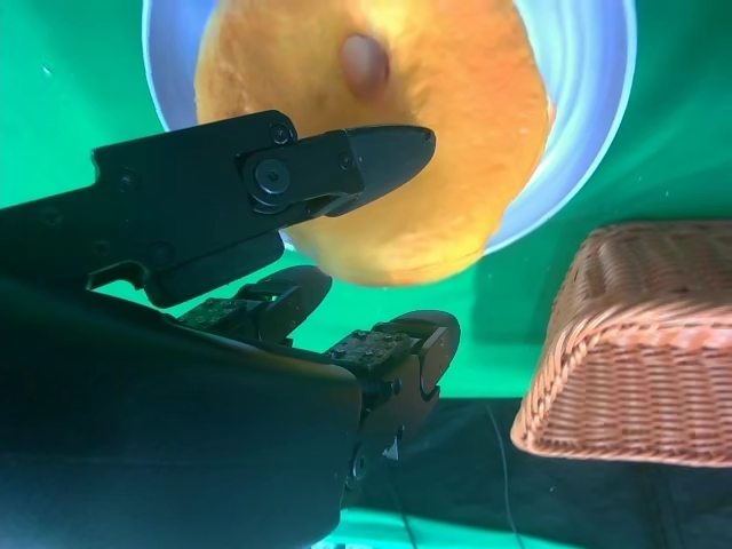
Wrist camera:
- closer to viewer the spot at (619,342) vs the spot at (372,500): spot at (619,342)
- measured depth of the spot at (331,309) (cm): 34.5
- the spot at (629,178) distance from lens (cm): 22.8
